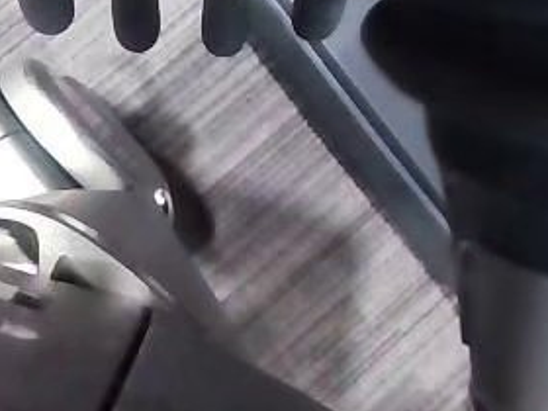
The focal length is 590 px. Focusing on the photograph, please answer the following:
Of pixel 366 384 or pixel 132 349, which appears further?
pixel 366 384

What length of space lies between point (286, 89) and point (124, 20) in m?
0.371

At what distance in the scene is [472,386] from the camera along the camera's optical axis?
103 mm

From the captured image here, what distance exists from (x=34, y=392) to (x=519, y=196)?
0.273 ft

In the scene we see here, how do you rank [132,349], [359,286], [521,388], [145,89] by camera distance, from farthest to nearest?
1. [359,286]
2. [145,89]
3. [132,349]
4. [521,388]

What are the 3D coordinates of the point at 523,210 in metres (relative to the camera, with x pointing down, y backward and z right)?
(0.000, -0.075, 0.029)

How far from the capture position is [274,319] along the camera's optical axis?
0.549 meters

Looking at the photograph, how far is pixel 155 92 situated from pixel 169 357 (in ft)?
1.378

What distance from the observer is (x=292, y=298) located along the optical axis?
1.815ft

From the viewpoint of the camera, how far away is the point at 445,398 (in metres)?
0.596

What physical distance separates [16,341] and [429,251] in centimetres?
45.9

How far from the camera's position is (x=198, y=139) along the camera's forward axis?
526 millimetres

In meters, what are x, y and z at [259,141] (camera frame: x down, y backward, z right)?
(-0.058, -0.541, -0.014)

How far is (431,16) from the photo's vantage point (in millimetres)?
69

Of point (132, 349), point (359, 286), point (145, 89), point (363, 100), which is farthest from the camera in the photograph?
point (359, 286)

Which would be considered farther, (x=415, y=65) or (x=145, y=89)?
(x=145, y=89)

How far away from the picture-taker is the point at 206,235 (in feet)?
1.741

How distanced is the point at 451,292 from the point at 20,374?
1.759 feet

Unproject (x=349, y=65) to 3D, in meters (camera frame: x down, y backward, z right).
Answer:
(-0.098, -0.420, 0.051)

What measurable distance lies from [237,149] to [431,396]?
0.973ft

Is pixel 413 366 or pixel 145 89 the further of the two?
pixel 413 366

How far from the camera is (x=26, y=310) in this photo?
124mm

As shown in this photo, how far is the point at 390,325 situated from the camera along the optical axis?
0.579 meters
